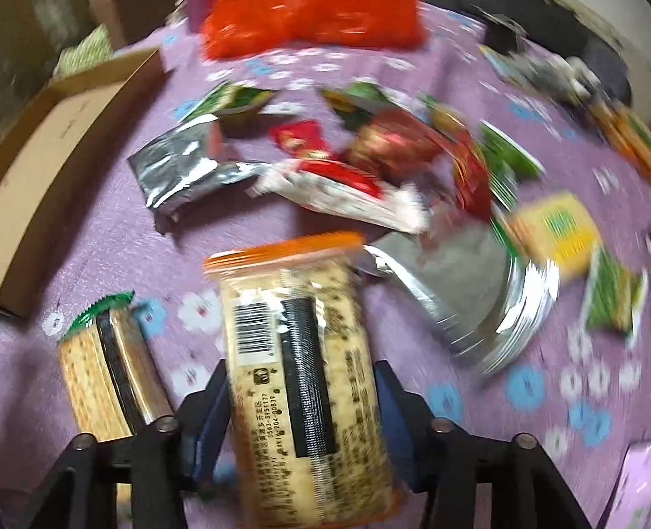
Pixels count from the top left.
* **Distance (the surface at (x=251, y=311), the purple flowered tablecloth located at (x=100, y=263)):** 11.5 cm
* **the orange-edged cracker pack located at (x=307, y=381) distance from lens:** 9.9 cm
* **Euclidean the surface at (x=298, y=112)–the orange-edged cracker pack located at (x=307, y=381):** 18.7 cm
* **greater camera distance (the purple flowered tablecloth located at (x=100, y=263), the surface at (x=485, y=308)):** The purple flowered tablecloth located at (x=100, y=263)
